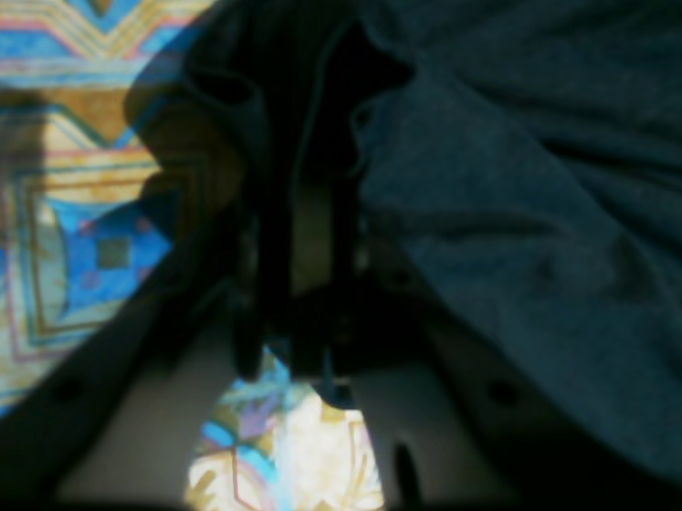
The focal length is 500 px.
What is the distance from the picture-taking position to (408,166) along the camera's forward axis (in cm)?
12.8

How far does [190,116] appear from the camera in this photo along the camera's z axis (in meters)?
0.121

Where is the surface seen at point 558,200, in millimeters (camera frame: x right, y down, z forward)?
(60, -16, 143)

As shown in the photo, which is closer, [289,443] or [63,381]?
[63,381]

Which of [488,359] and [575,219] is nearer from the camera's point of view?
[488,359]

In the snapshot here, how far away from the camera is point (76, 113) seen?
0.366 feet

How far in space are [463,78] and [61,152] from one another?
0.104 metres

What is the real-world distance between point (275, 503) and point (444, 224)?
0.094 meters

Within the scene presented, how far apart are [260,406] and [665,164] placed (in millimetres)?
141

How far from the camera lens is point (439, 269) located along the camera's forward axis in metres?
0.134

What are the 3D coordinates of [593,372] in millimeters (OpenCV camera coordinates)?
(76, 35, 159)

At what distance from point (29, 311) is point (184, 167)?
2.02 inches

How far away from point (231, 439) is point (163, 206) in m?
0.068

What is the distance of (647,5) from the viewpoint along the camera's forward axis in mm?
147

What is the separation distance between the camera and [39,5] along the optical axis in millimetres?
106

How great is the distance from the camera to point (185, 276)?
84 mm

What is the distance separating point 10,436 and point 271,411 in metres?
0.091

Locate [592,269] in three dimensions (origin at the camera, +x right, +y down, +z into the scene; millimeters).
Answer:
(73, 4, 151)

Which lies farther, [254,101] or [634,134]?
[634,134]

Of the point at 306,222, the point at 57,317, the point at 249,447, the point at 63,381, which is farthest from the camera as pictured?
the point at 249,447

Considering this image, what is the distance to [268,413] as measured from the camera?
0.465 feet

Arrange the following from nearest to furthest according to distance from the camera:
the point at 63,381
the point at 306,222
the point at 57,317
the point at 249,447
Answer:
the point at 63,381
the point at 306,222
the point at 57,317
the point at 249,447

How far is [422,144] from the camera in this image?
0.128 metres
